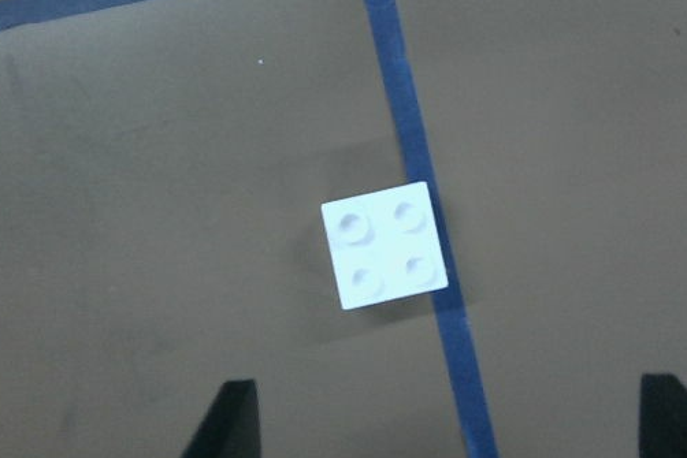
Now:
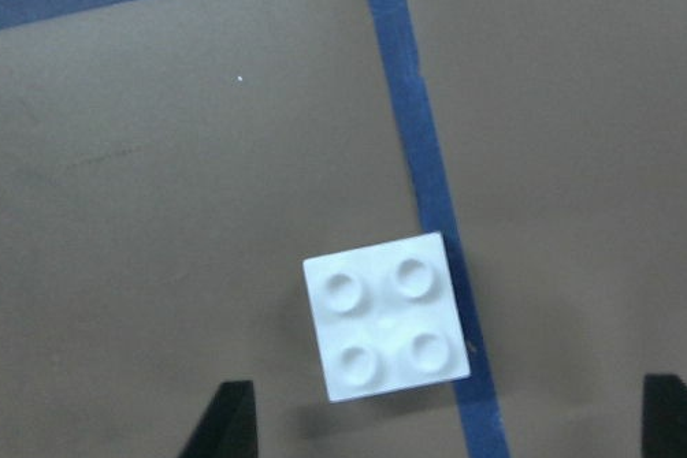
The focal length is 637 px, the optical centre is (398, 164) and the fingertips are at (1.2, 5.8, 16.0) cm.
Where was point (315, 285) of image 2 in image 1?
[331, 223]
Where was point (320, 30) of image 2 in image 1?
[324, 22]
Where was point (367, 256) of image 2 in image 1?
[371, 200]
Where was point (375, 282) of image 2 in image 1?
[377, 219]
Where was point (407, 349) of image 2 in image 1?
[402, 269]
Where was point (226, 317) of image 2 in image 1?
[250, 252]
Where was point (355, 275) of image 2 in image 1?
[362, 215]
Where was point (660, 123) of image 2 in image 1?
[589, 96]
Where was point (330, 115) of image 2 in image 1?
[333, 90]
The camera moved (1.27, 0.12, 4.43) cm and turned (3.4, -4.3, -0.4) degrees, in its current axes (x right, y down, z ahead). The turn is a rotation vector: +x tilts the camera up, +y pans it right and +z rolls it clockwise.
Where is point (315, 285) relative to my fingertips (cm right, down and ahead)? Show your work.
Match in image 1: (331, 223)
Lens distortion: small
Without the rotation = (331, 223) rotated by (-3.4, 4.3, 0.4) degrees = (378, 261)
Shift in x = 378 - 315 = 63 px
Pixels from centre = 378 - 398 = -20 px
Depth = (focal length · move right - pixels from centre · move ahead) / shift = (637 · 1.27 - (-20) · 4.43) / 63 = (808.99 - (-88.6)) / 63 = 897.59 / 63 = 14.2 cm
Right of the camera = (x - centre x) · depth / focal length = (315 - 398) · 14.2 / 637 = -1.9 cm
Down from the camera = (y - centre y) · depth / focal length = (285 - 164) · 14.2 / 637 = 2.7 cm
From the fingertips = (right, down, depth) - fingertips = (-1.9, 2.7, 14.2) - (1.2, 5.8, 16.0) = (-3.1, -3.1, -1.8) cm
Between the fingers? no
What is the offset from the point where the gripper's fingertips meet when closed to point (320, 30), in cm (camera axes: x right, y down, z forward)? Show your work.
Match in image 1: (324, 22)
Lens distortion: small
Without the rotation = (324, 22) rotated by (-3.4, 4.3, 0.4) degrees = (374, 62)
Shift in x = 374 - 320 = 54 px
Pixels from centre = 374 - 398 = -24 px
Depth = (focal length · move right - pixels from centre · move ahead) / shift = (637 · 1.27 - (-24) · 4.43) / 54 = (808.99 - (-106.32)) / 54 = 915.31 / 54 = 17.0 cm
Right of the camera = (x - centre x) · depth / focal length = (320 - 398) · 17.0 / 637 = -2.1 cm
Down from the camera = (y - centre y) · depth / focal length = (30 - 164) · 17.0 / 637 = -3.6 cm
From the fingertips = (right, down, depth) - fingertips = (-2.1, -3.6, 17.0) - (1.2, 5.8, 16.0) = (-3.3, -9.4, 1.0) cm
Between the fingers? no
